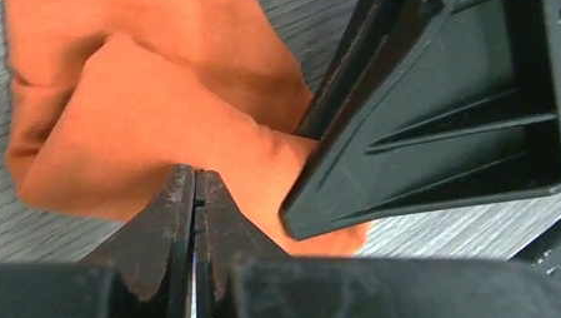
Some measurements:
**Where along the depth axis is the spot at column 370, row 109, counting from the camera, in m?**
Estimated at 0.154 meters.

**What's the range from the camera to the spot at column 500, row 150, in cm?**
The depth is 17.1 centimeters.

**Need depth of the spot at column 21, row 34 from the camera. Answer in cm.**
It's 14.8 centimeters away.

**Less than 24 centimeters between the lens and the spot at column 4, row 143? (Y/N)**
Y

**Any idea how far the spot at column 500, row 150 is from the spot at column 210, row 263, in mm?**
Roughly 117 millimeters.

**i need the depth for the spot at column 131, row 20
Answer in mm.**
About 162 millimeters from the camera.

